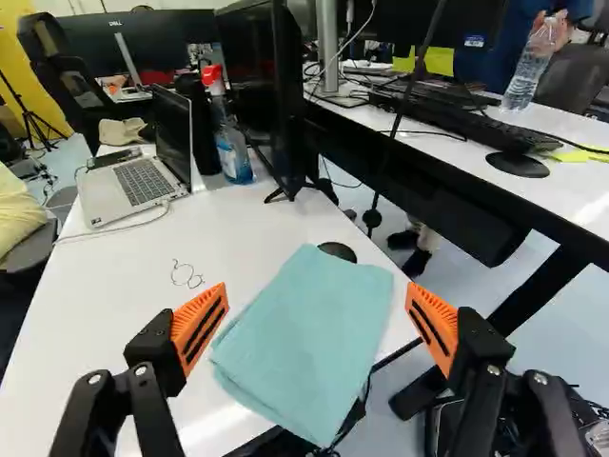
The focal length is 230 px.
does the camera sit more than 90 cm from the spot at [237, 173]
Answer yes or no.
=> No.
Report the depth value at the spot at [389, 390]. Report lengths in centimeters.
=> Around 93.5 cm.
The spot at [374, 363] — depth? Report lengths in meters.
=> Close to 0.298 m.
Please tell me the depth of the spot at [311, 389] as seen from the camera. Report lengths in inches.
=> 10.5 in from the camera.
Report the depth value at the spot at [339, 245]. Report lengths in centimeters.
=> I'd say 46.0 cm.
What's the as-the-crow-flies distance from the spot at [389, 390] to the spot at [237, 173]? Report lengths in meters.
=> Approximately 1.010 m.
